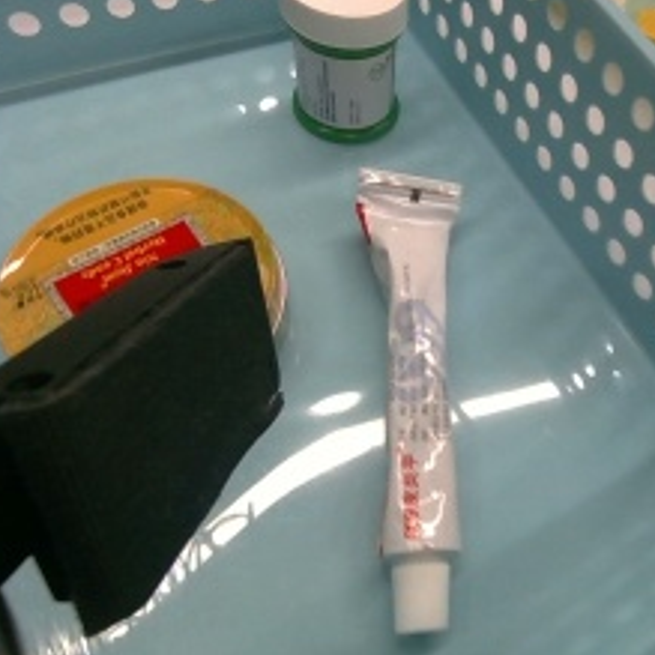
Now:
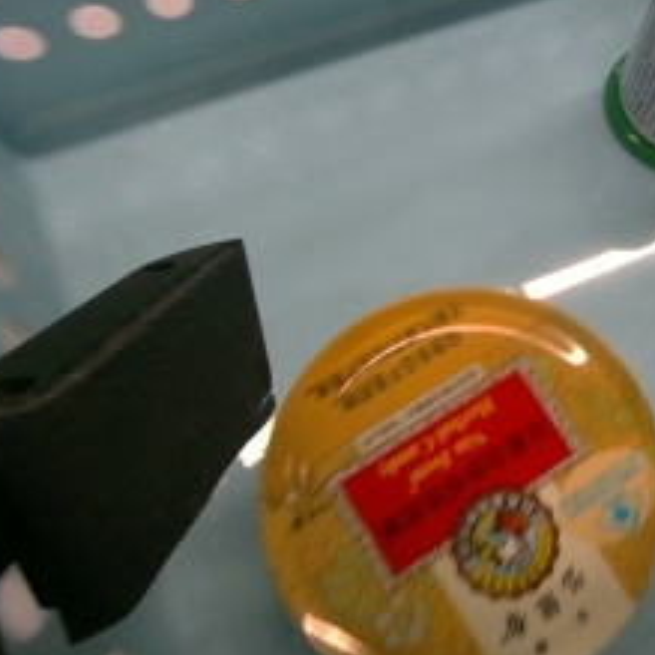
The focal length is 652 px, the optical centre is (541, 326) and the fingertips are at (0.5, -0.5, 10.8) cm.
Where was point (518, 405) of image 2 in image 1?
[181, 239]
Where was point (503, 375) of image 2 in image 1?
[174, 223]
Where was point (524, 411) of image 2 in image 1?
[185, 242]
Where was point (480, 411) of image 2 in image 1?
[155, 242]
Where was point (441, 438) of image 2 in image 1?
[127, 257]
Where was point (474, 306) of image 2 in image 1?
[158, 188]
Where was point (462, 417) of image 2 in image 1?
[142, 246]
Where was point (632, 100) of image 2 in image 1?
[301, 94]
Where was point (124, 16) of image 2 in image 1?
out of view
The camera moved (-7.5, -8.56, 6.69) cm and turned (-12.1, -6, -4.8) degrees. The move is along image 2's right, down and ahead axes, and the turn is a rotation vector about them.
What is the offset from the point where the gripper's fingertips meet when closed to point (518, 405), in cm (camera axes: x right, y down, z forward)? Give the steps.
Same point in image 1: (181, 239)
Lens distortion: small
Without the rotation = (181, 239) rotated by (12.1, 6, 4.8) degrees = (263, 73)
Shift in y = 73 − 405 = -332 px
Pixels from centre = 73 − 326 = -253 px
Depth = (focal length × move down − pixels from centre × move ahead) / shift = (652 × (-8.56) − (-253) × 6.69) / (-332) = (-5581.12 − (-1692.57)) / (-332) = -3888.55 / (-332) = 11.7 cm
Right of the camera = (x − centre x) × depth / focal length = (518 − 541) × 11.7 / 652 = -0.4 cm
Down from the camera = (y − centre y) × depth / focal length = (405 − 326) × 11.7 / 652 = 1.4 cm
Offset = (right, down, depth) − fingertips = (-0.4, 1.4, 11.7) − (0.5, -0.5, 10.8) = (-0.9, 1.9, 0.9) cm
Between the fingers? no
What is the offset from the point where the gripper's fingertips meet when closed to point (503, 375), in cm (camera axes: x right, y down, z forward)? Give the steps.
Same point in image 1: (174, 223)
Lens distortion: small
Without the rotation = (174, 223) rotated by (12.1, 6, 4.8) degrees = (256, 56)
Shift in y = 56 − 375 = -319 px
Pixels from centre = 56 − 326 = -270 px
Depth = (focal length × move down − pixels from centre × move ahead) / shift = (652 × (-8.56) − (-270) × 6.69) / (-319) = (-5581.12 − (-1806.3)) / (-319) = -3774.82 / (-319) = 11.8 cm
Right of the camera = (x − centre x) × depth / focal length = (503 − 541) × 11.8 / 652 = -0.7 cm
Down from the camera = (y − centre y) × depth / focal length = (375 − 326) × 11.8 / 652 = 0.9 cm
Offset = (right, down, depth) − fingertips = (-0.7, 0.9, 11.8) − (0.5, -0.5, 10.8) = (-1.2, 1.4, 1.0) cm
Between the fingers? maybe
